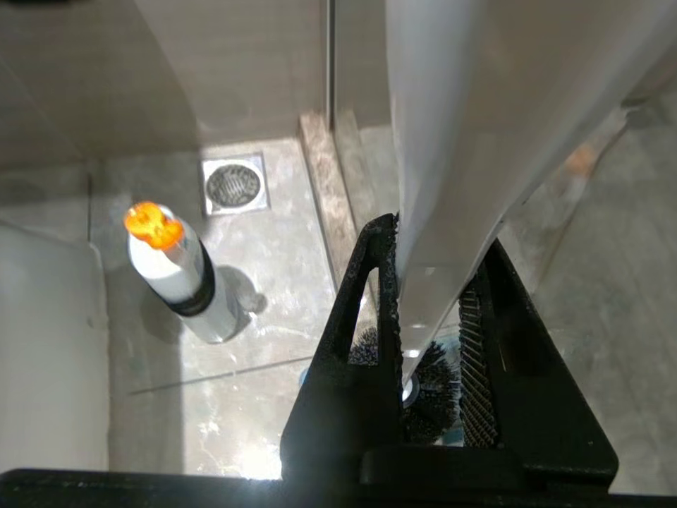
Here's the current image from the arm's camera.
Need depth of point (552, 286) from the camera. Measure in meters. Somewhere near 0.656m.
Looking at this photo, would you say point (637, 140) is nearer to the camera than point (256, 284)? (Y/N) N
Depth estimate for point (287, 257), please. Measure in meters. Its depth is about 0.668m.
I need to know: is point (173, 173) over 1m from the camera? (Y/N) N
